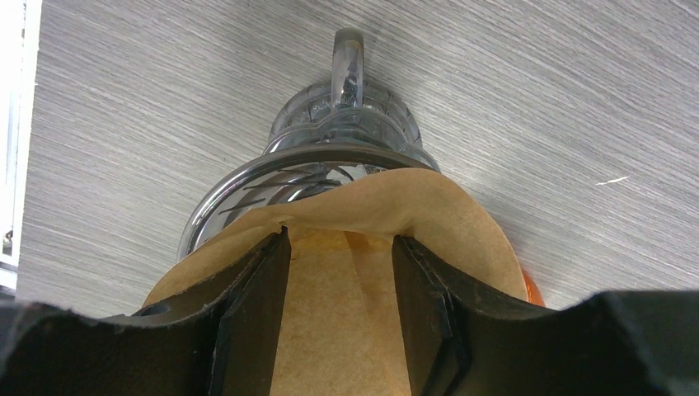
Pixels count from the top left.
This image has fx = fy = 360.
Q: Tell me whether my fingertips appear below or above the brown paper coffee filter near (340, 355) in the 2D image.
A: above
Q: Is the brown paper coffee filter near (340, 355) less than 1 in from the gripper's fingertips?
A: no
